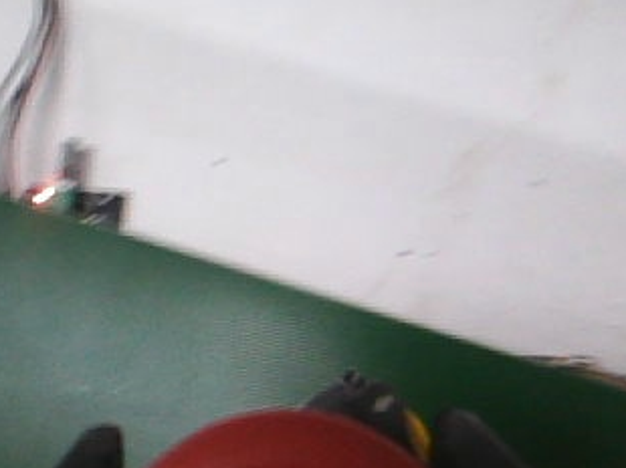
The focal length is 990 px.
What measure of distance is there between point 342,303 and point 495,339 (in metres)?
0.076

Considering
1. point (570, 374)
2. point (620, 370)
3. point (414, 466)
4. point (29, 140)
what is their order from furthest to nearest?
point (29, 140), point (620, 370), point (570, 374), point (414, 466)

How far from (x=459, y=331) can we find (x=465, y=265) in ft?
0.070

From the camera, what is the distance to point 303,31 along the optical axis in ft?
1.090

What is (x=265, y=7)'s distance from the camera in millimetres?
334

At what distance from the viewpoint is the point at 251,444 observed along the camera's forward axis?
8.8 cm

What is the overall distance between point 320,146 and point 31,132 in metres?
0.098

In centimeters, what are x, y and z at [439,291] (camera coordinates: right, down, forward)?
(4.0, 1.8, 31.4)

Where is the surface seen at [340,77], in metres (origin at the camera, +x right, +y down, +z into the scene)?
(0.009, -0.052, 0.329)

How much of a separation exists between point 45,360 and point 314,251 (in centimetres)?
9.6

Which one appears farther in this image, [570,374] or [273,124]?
[273,124]

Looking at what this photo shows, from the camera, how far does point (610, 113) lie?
1.048 ft

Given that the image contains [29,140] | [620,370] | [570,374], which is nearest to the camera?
[570,374]

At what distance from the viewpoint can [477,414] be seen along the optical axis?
247 millimetres

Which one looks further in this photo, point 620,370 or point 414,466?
point 620,370

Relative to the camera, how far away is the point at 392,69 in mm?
328

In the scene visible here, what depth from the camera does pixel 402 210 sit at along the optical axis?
31.9 centimetres

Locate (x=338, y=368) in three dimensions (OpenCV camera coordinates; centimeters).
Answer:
(0.6, 3.4, 25.2)

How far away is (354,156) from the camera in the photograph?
324mm

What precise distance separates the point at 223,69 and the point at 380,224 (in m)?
0.075

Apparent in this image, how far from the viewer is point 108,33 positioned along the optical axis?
1.106 ft

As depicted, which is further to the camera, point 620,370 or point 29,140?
point 29,140

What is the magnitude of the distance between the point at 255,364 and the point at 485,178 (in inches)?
4.25
